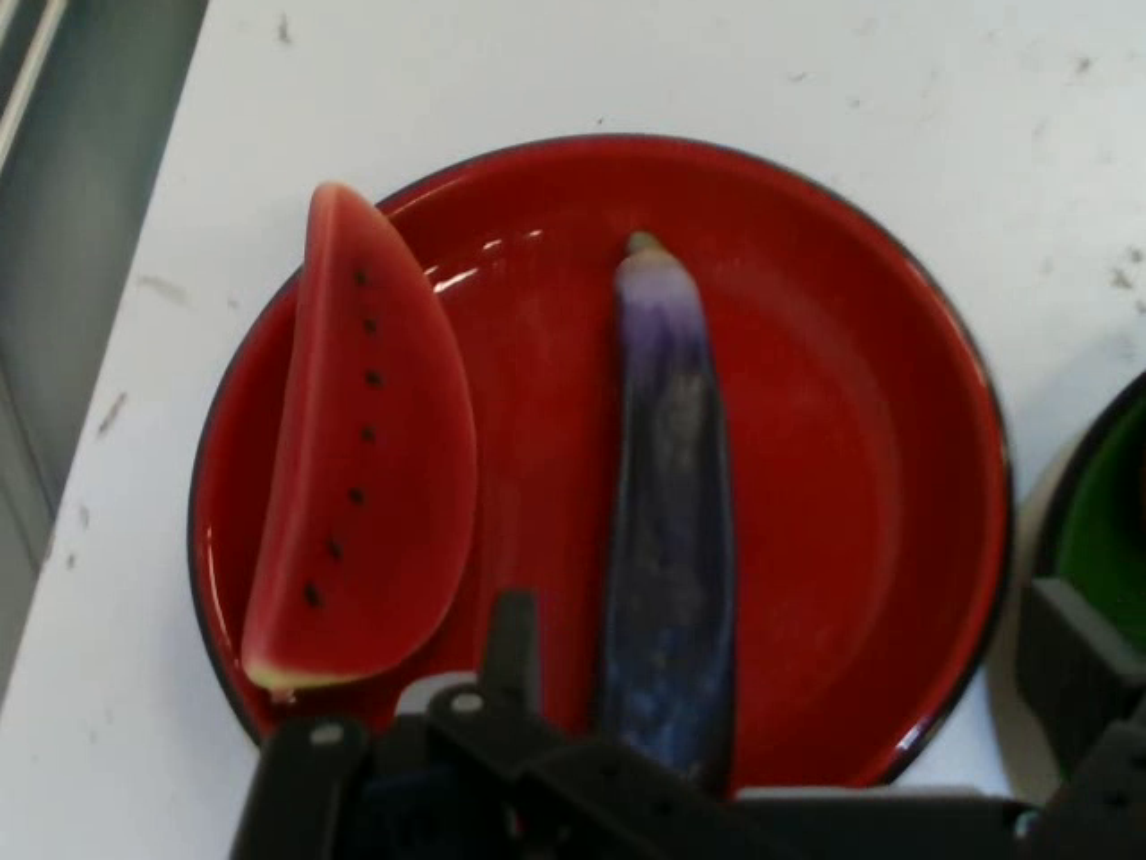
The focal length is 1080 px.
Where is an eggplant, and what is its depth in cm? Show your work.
Pixel: (670, 538)
Edge pixels: (615, 510), (732, 515)
Size in the image = sqrt((732 - 615)**2 + (515 - 510)**2) = 117 px
True size ~ 3.3 cm
Depth = focal length * true size / size in the image = 1080 * 3.3 / 117 = 30.5 cm
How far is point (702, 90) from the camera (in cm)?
41.5
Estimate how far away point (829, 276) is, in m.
0.35
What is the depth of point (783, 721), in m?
0.31
